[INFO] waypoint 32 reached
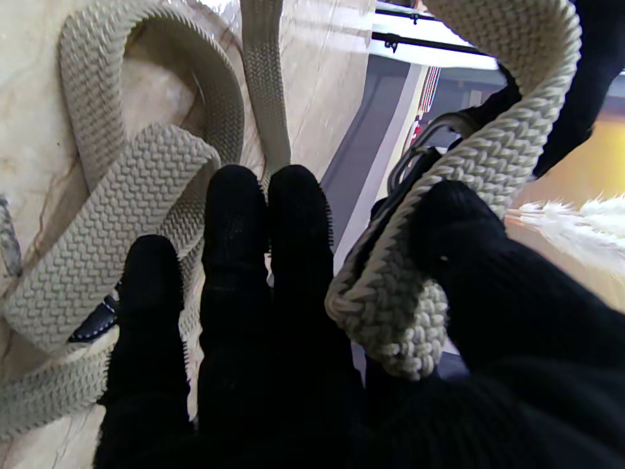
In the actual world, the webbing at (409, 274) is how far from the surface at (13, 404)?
191 millimeters

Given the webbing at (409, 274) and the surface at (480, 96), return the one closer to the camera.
the webbing at (409, 274)

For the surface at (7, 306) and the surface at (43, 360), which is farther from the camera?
the surface at (43, 360)

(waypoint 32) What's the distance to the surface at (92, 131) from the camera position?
165 millimeters

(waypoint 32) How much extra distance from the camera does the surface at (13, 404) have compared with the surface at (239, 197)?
48 millimeters

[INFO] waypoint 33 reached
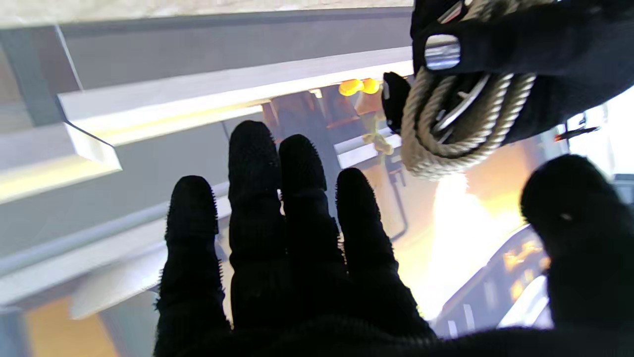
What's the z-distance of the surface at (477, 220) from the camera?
691 millimeters

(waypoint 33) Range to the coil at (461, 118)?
133 millimeters

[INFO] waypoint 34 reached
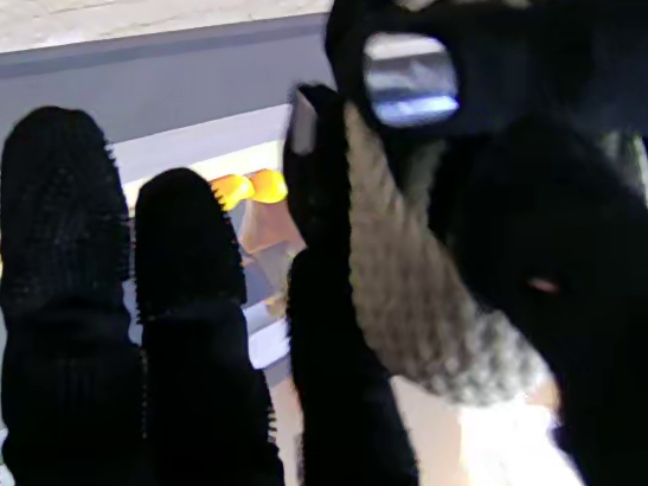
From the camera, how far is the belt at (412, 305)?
118 millimeters

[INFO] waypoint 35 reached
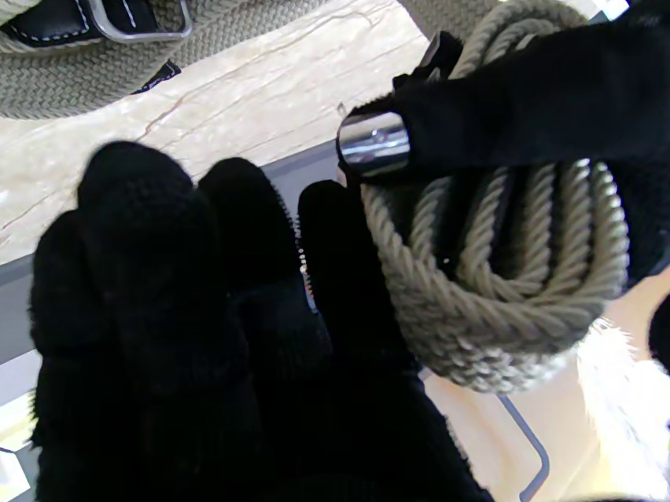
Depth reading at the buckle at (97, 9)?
164 millimeters

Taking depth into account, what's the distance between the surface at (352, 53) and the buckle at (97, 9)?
257 millimeters

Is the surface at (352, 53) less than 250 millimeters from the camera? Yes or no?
no

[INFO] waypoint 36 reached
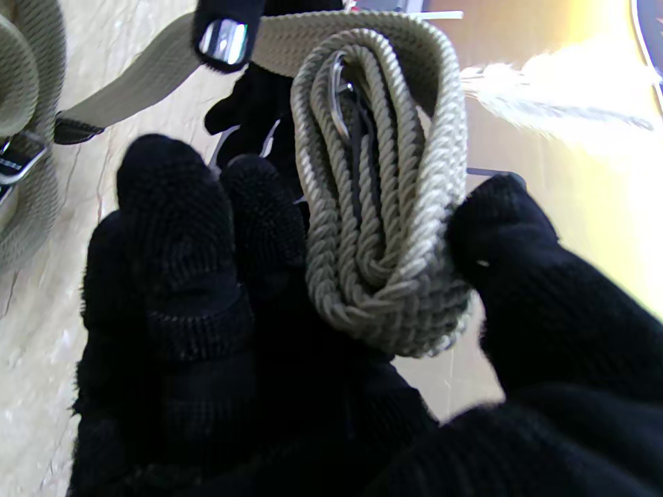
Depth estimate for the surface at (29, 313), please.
291 millimeters

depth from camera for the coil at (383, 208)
97 millimeters

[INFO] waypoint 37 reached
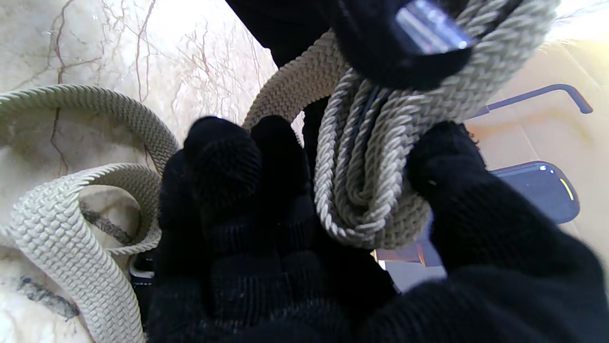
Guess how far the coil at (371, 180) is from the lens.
89 millimeters

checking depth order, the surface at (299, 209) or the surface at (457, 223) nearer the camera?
the surface at (457, 223)

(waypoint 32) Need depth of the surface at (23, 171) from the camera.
154 millimeters

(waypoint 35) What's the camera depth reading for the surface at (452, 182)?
109 millimeters

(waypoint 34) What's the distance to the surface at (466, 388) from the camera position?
123 millimeters

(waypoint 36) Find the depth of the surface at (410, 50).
118 millimeters

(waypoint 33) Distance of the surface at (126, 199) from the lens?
330 millimeters

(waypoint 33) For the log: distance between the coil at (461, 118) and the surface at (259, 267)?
116 millimeters

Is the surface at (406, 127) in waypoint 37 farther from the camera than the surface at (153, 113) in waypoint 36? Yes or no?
no

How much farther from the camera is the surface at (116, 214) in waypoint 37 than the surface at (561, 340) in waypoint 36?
142 millimeters

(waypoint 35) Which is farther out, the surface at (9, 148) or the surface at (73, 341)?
the surface at (9, 148)

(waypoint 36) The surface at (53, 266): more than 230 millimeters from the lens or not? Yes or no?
yes

